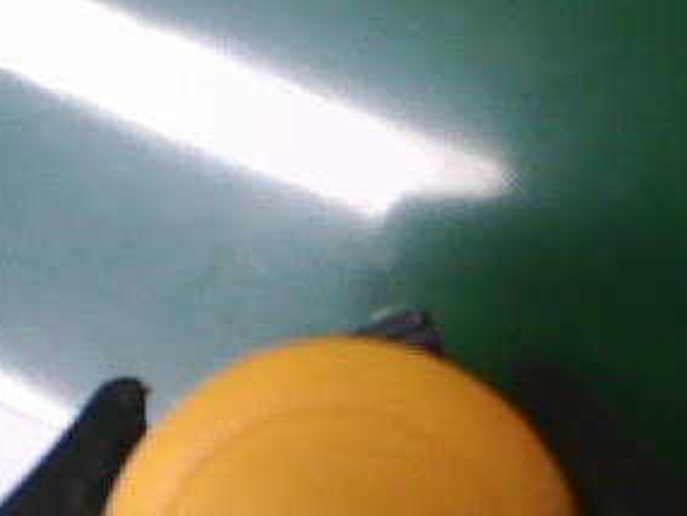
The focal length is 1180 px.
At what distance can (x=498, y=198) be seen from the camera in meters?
0.200

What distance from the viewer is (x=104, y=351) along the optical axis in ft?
0.686

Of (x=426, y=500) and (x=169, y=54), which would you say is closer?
(x=426, y=500)

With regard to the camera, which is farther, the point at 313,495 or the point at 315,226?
the point at 315,226

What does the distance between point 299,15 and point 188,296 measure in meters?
0.053

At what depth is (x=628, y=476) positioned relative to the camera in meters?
0.092

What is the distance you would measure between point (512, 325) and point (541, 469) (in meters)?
0.111

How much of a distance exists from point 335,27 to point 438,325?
0.054 metres

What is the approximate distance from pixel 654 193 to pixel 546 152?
19 mm

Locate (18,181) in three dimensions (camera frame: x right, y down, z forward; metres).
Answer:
(-0.058, -0.014, 0.211)

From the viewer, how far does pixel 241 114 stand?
0.674ft

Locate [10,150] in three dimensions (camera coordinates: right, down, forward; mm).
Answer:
(-60, -19, 211)

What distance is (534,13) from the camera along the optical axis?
198mm

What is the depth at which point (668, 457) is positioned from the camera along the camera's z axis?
19.7cm

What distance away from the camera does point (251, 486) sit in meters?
0.085

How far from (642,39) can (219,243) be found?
0.080m

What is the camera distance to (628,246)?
19.7cm

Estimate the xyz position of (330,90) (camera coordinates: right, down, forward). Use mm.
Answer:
(-2, -29, 203)

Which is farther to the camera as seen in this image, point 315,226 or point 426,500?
point 315,226

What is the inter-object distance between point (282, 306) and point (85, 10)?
6.4 cm

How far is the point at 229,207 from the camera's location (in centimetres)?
20.6
